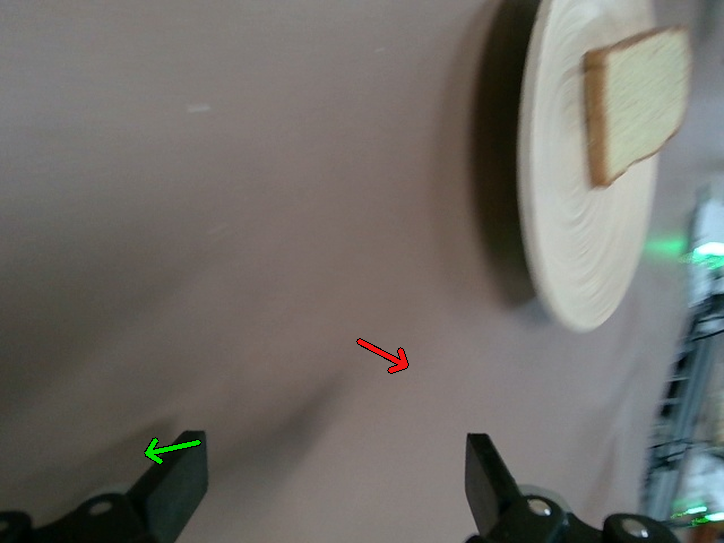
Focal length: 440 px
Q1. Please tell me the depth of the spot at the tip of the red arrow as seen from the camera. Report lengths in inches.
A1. 9.8 inches

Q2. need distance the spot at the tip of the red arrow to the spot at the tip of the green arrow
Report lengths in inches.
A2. 5.5 inches

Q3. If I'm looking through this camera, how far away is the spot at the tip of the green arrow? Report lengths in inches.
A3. 5.9 inches

